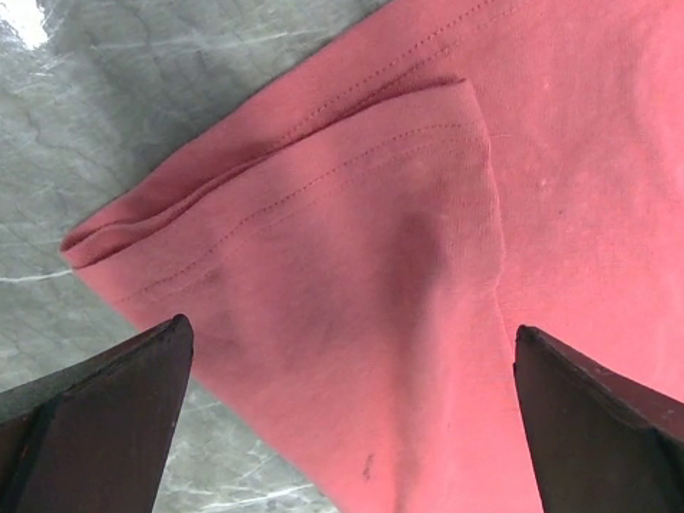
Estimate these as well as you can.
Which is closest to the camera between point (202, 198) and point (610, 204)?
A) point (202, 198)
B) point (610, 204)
A
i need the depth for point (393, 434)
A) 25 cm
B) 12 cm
A
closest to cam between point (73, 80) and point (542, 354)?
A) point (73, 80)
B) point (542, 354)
B
